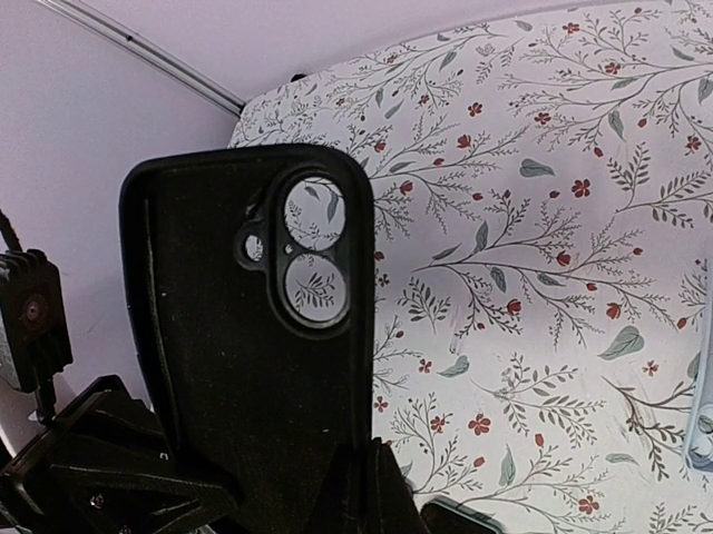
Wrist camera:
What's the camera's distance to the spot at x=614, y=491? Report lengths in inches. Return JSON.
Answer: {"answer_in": 7.2}
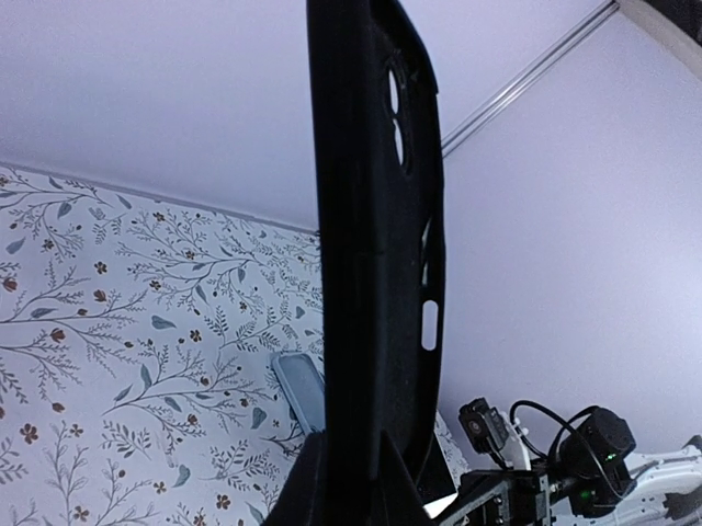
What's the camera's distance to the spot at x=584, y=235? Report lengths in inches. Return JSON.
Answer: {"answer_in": 25.7}
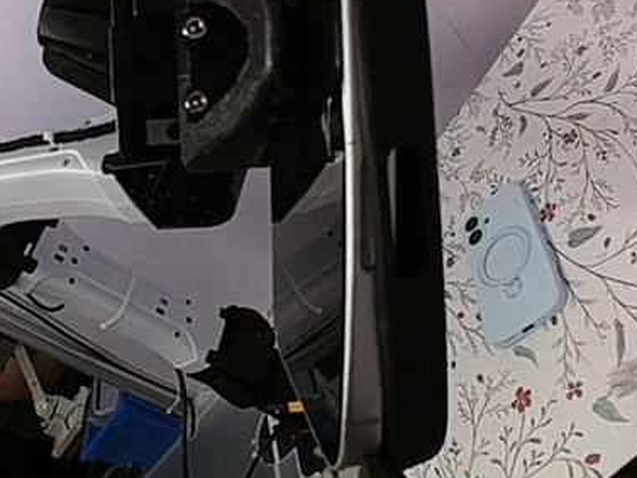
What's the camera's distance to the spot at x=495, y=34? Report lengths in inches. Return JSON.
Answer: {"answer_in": 27.8}
